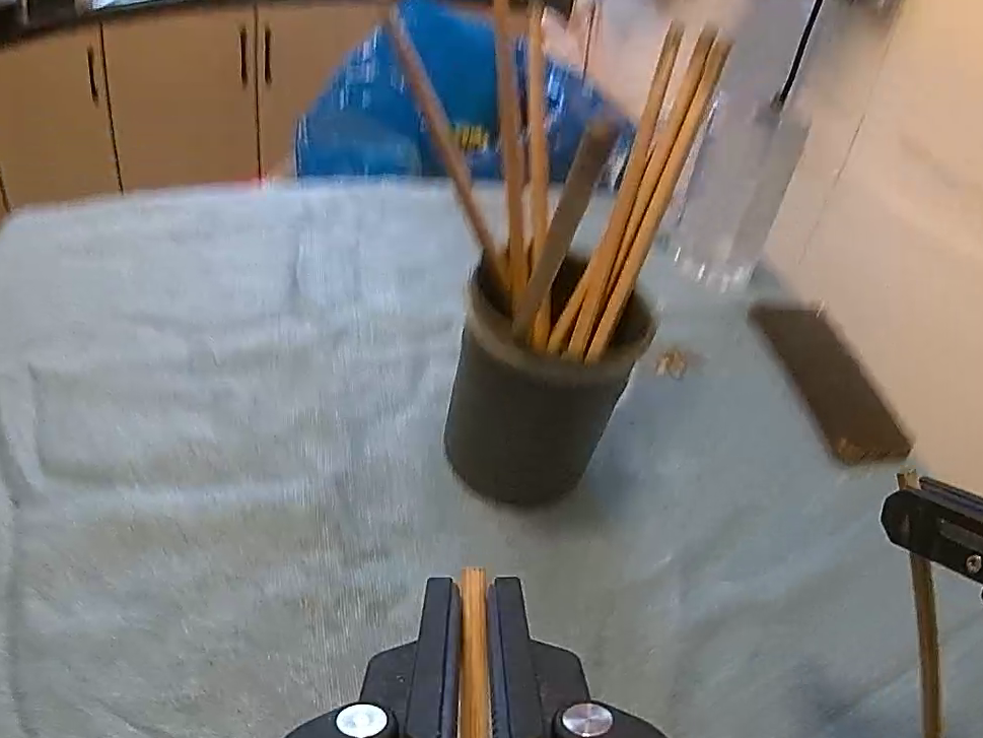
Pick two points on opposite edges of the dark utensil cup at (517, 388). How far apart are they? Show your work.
Real size ~ 7.2 cm
Opposite edges: (455, 378), (613, 405)
Apparent size = sqrt((613 - 455)**2 + (405 - 378)**2) = 160 px
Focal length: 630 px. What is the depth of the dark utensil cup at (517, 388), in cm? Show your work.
Depth = focal length * real size / apparent size = 630 * 7.2 / 160 = 28.4 cm
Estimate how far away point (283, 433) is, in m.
0.318
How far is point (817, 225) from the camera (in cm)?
59.5
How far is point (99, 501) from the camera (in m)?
0.270
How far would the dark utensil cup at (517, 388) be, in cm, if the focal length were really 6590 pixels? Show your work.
Depth = focal length * real size / apparent size = 6590 * 7.2 / 160 = 296.6 cm
